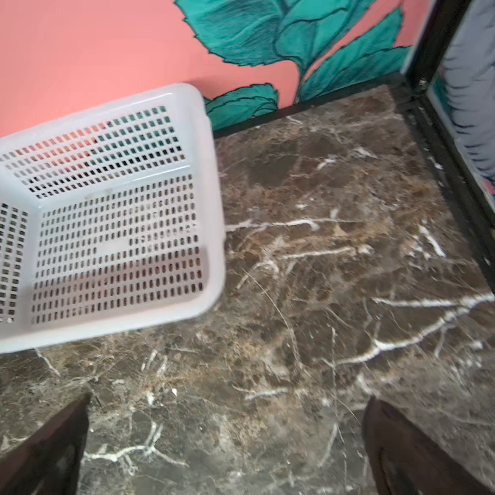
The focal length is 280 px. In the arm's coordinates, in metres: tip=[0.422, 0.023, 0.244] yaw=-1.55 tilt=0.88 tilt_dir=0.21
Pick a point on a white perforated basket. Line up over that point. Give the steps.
White perforated basket: pixel (64, 338)
Where the gripper would land: (271, 389)
Gap right in the picture ≈ -0.185 m
Gap up in the picture ≈ 0.040 m
Picture right, in the arm's axes = (cos(yaw), sin(yaw)) = (cos(-1.55), sin(-1.55)) = (0.021, -1.000)
Picture up, in the arm's axes = (-sin(yaw), cos(yaw)) = (1.000, 0.021)
Move = gap right × picture right + gap up × picture up = -0.185 × (0.021, -1.000) + 0.040 × (1.000, 0.021) = (0.036, 0.186) m
Goal = tip + move = (0.422, 0.023) + (0.036, 0.186) = (0.458, 0.209) m
Distance to move = √(0.036² + 0.186²) = 0.189 m
Already lined up (within 0.02 m)? 0.189 ≥ 0.02, so no
